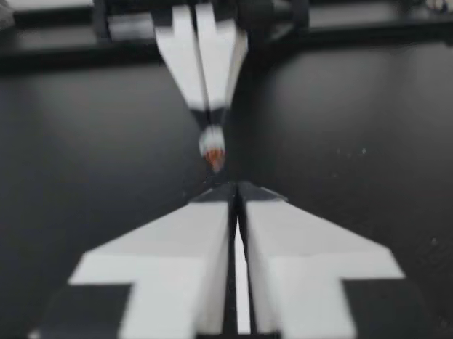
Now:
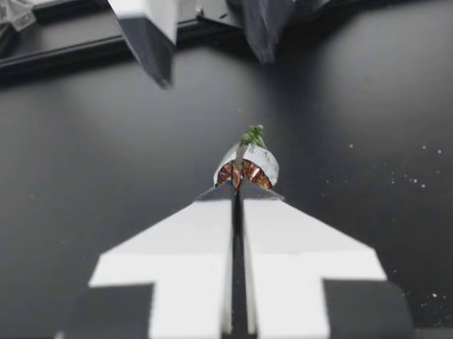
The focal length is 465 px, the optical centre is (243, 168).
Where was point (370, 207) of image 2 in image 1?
[294, 192]
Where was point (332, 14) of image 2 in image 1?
[278, 50]
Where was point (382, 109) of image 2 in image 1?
[310, 124]
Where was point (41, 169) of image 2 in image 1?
[17, 147]
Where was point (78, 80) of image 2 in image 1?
[53, 78]
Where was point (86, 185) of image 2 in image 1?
[59, 163]
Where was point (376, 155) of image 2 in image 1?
[302, 157]
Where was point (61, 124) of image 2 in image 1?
[36, 113]
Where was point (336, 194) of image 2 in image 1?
[269, 182]
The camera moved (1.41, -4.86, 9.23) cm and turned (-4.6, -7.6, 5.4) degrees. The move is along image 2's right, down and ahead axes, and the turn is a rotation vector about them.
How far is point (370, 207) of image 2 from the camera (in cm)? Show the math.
In image 1: (294, 192)
Lens distortion: small
Corrected for the turn = (294, 192) rotated by (4.6, 7.6, -5.4) degrees = (358, 147)
Disparity in y = 147 - 207 = -60 px
Pixels from centre = 147 - 168 = -21 px
Depth = (focal length · move down - pixels from centre · move ahead) / disparity = (465 · (-4.86) - (-21) · 9.23) / (-60) = (-2259.9 - (-193.83)) / (-60) = -2066.07 / (-60) = 34.4 cm
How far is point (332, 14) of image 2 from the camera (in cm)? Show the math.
In image 1: (278, 50)
Lens distortion: small
Corrected for the turn = (278, 50) rotated by (4.6, 7.6, -5.4) degrees = (329, 1)
Disparity in y = 1 - 14 = -13 px
Pixels from centre = 1 - 168 = -167 px
Depth = (focal length · move down - pixels from centre · move ahead) / disparity = (465 · (-4.86) - (-167) · 9.23) / (-13) = (-2259.9 - (-1541.41)) / (-13) = -718.49 / (-13) = 55.3 cm
